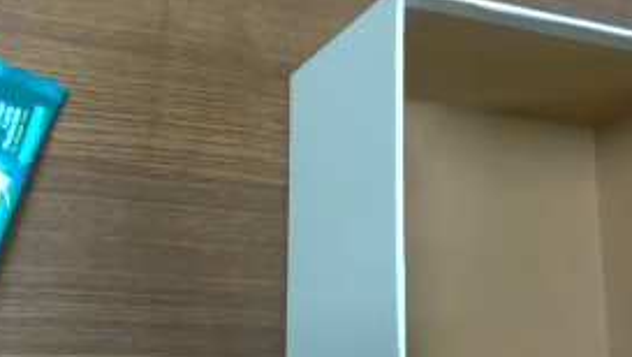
> What is the direct line distance between pixel <114, 334> and pixel <179, 286>? Use millimeters. Format: JSON
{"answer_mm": 34}
> How far is pixel <450, 61> to pixel <200, 84>? Use millimeters. Format: JSON
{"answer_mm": 112}
> What's the camera's distance to pixel <59, 10>? Use millimeters. Format: JSON
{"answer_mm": 323}
> How far back from the lens is pixel <450, 61>? Use millimeters. Format: JSON
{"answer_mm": 338}
> What's the distance to pixel <114, 334> from the camera position? Use millimeters. Format: JSON
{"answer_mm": 304}
> depth from camera for pixel <137, 293>
Use millimeters. Format: JSON
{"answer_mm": 312}
> What's the depth to pixel <272, 318>? Use millimeters. Format: JSON
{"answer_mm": 334}
> Depth estimate for pixel <200, 84>, please. Use millimeters. Format: JSON
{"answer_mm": 344}
